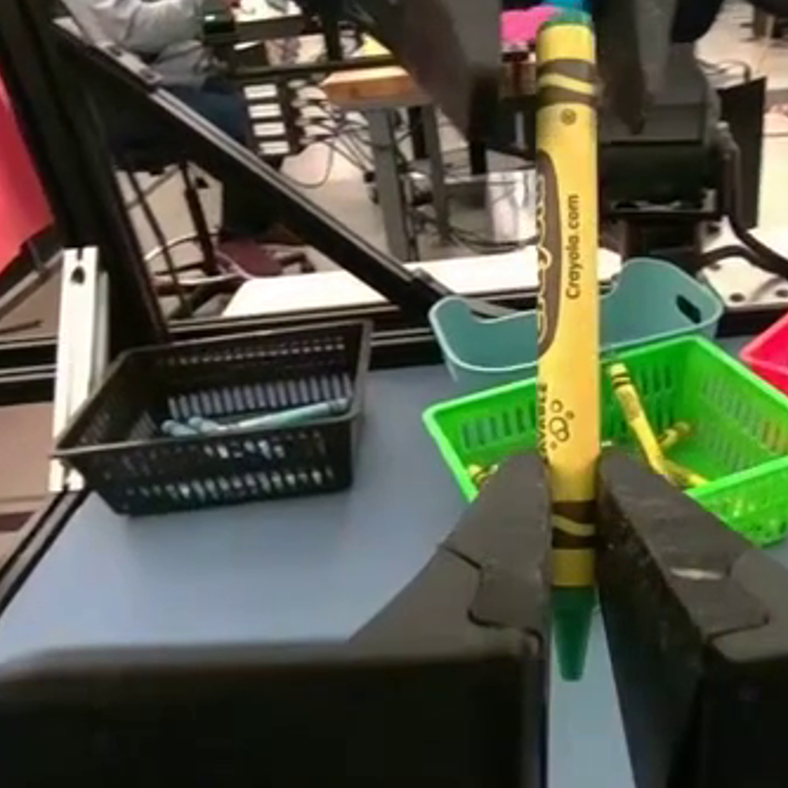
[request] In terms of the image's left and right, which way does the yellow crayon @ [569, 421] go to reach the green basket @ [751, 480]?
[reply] Right.
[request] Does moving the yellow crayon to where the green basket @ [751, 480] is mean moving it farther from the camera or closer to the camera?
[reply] Farther.
